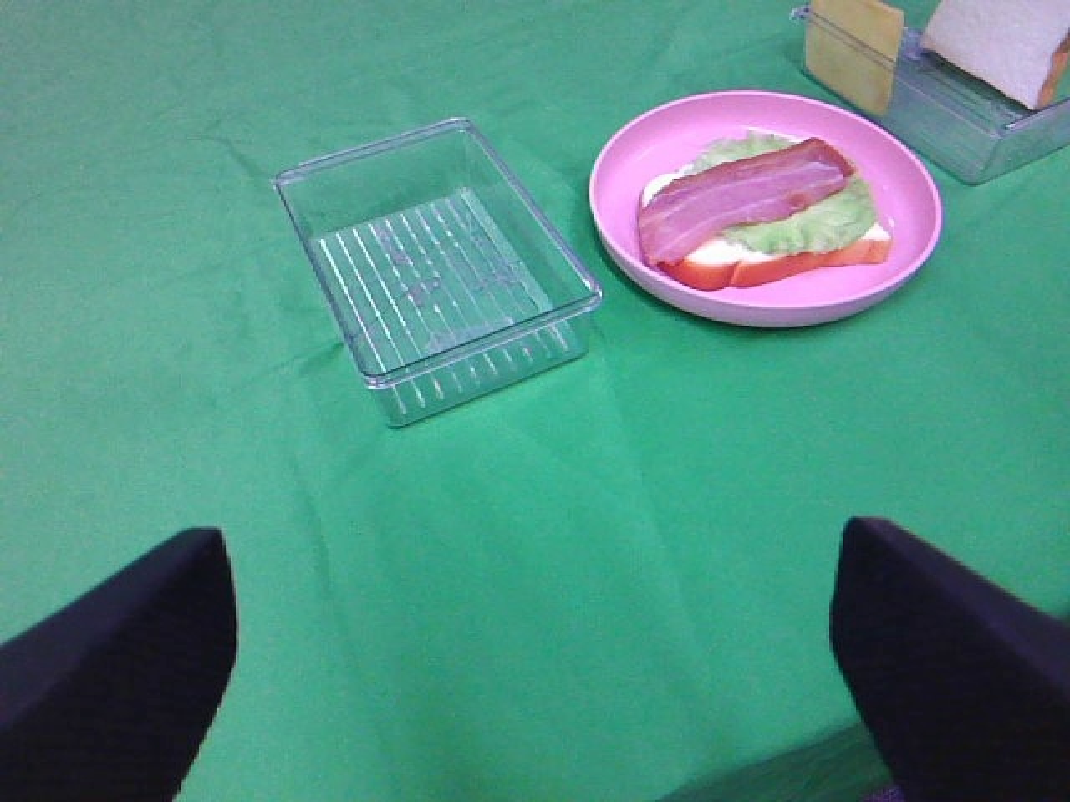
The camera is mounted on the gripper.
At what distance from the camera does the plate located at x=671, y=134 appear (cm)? about 57.5 centimeters
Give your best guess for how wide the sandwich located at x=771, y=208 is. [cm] about 14.8 centimeters
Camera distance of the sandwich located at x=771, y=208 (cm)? about 50.0 centimeters
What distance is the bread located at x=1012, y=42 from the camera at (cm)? about 59.3 centimeters
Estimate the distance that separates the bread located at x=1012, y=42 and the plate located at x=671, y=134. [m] about 0.255 meters
